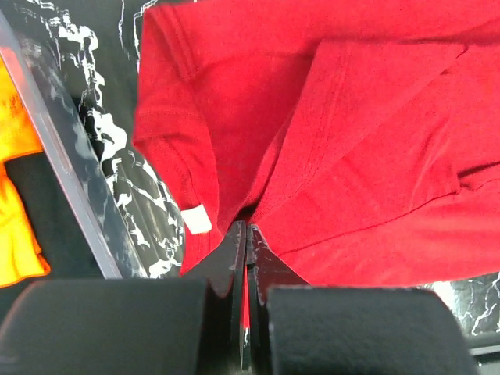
- the white label @ (197, 220)_width (centimetres): 2.2
